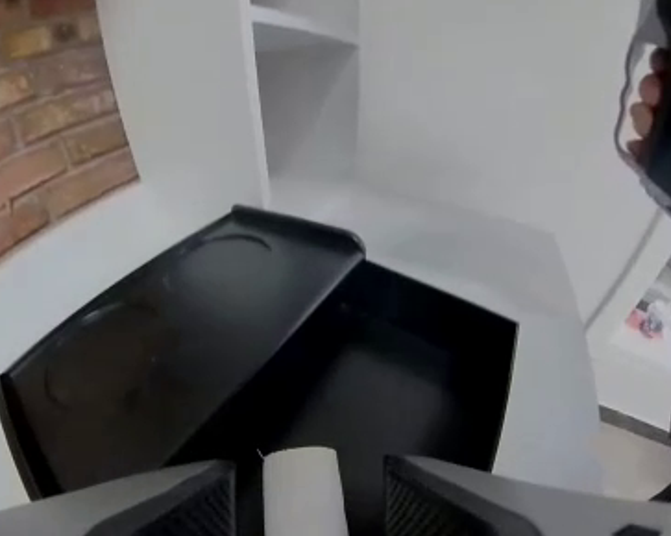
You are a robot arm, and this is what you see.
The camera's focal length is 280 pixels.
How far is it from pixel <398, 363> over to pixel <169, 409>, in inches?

7.0 in

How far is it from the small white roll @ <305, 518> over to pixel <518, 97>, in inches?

21.2 in

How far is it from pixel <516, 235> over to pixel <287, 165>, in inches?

17.4 in

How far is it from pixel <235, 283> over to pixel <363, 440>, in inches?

5.7 in

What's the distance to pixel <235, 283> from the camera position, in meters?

0.190 m

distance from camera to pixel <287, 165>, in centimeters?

56.7 cm

